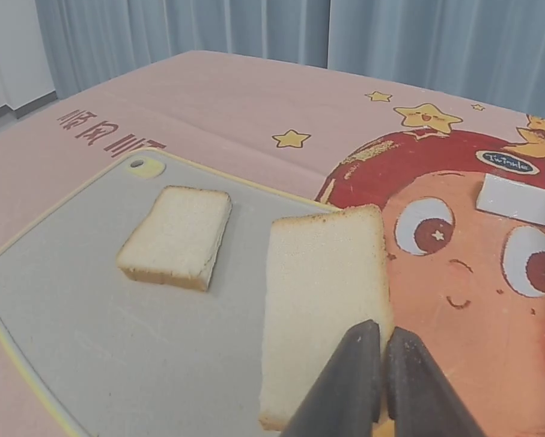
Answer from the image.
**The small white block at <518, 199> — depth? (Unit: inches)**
Roughly 7.0in.

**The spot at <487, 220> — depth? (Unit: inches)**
Roughly 7.5in.

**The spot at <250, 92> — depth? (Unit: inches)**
Roughly 16.0in.

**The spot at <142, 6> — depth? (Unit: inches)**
Roughly 54.0in.

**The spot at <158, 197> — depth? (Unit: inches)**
Roughly 9.1in.

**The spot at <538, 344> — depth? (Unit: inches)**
Roughly 4.8in.

